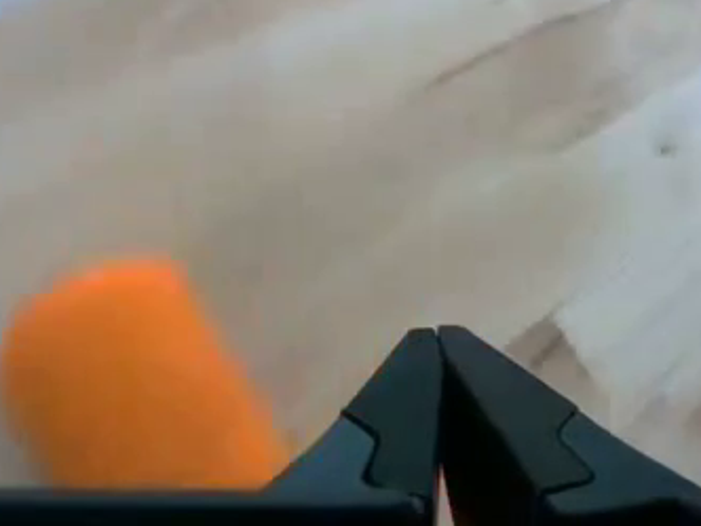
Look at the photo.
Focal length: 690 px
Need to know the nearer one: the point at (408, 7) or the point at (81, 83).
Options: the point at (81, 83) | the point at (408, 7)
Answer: the point at (81, 83)
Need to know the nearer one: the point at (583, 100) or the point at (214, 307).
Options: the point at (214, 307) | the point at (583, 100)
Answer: the point at (214, 307)
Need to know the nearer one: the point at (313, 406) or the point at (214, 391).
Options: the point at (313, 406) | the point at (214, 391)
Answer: the point at (214, 391)
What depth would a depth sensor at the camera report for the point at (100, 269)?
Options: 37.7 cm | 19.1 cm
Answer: 19.1 cm
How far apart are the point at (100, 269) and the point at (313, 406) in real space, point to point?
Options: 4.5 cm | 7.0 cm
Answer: 7.0 cm
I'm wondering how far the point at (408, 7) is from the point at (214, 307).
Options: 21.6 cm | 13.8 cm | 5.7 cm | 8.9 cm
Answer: 13.8 cm
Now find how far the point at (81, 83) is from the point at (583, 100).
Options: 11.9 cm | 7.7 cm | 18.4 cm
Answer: 18.4 cm
